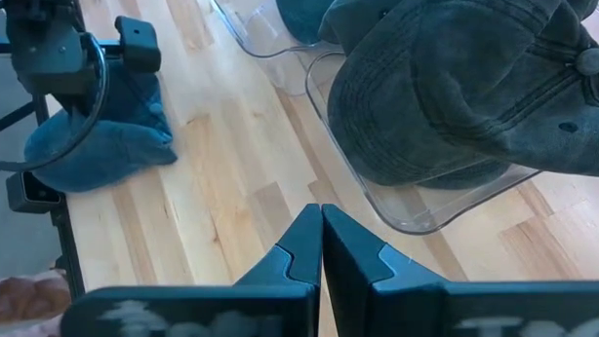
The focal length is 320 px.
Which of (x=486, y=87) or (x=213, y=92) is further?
(x=213, y=92)

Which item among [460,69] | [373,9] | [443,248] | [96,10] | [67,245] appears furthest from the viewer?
[96,10]

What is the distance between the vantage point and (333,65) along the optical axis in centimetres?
38.5

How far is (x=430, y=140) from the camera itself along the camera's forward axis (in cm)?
23.8

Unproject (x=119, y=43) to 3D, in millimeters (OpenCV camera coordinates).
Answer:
(-190, -132, 331)

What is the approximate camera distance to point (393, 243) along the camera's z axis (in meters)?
0.33

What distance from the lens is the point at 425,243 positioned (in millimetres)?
319

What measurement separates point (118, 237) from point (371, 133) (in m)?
0.34

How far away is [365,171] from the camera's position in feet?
0.89

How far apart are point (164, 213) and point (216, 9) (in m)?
0.29

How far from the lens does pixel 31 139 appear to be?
404 millimetres

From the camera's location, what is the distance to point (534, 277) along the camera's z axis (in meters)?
0.29

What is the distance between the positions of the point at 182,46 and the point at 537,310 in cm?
48.8

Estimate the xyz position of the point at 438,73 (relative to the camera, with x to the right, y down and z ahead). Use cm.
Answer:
(8.9, -6.1, 20.3)

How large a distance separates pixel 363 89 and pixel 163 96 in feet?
0.99

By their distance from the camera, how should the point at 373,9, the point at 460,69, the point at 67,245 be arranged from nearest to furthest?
the point at 460,69, the point at 373,9, the point at 67,245

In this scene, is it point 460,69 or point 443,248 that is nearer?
point 460,69

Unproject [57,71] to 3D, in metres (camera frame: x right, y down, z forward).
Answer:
(-0.206, -0.083, 0.265)

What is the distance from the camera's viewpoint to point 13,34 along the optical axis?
26.1 centimetres

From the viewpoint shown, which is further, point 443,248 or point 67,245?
point 67,245

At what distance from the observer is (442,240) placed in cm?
31.7

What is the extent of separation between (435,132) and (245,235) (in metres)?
0.23

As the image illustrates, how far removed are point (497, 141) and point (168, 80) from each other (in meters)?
0.40
